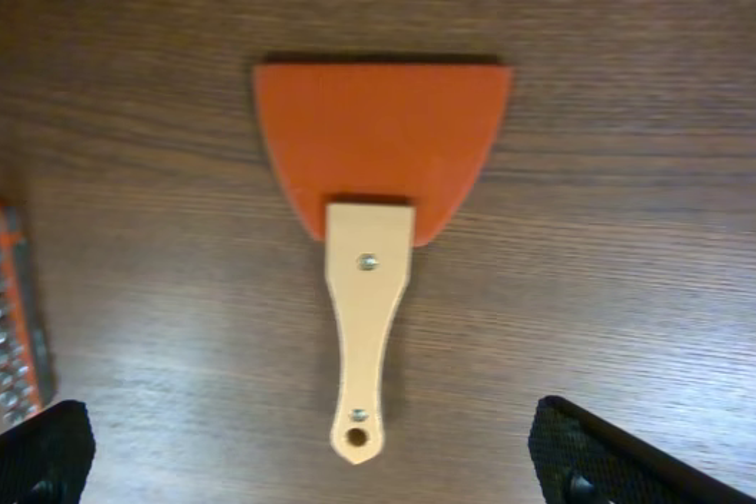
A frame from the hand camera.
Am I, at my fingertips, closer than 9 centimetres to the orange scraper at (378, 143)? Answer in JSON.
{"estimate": false}
